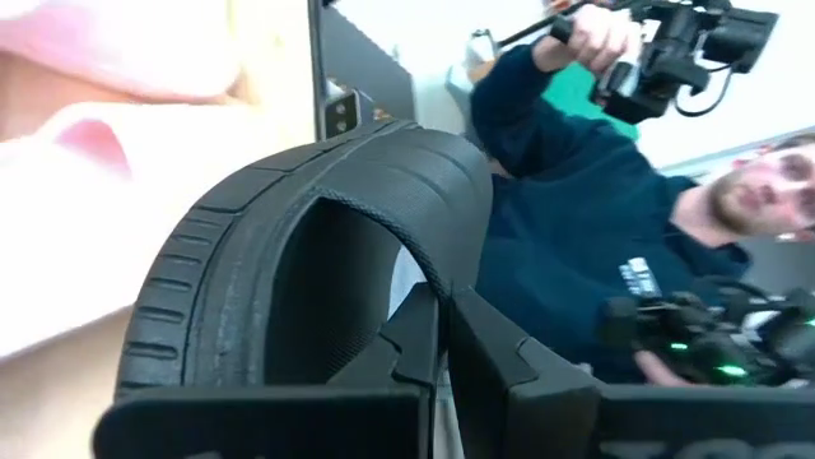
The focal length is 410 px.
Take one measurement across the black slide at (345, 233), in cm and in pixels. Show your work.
True span: about 12.9 cm
Endpoints: (118, 385), (474, 148)
Span in pixels = sqrt((474 - 118)^2 + (385 - 148)^2) = 428 px
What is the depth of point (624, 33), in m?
0.579
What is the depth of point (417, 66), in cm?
260.6
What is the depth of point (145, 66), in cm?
24.2
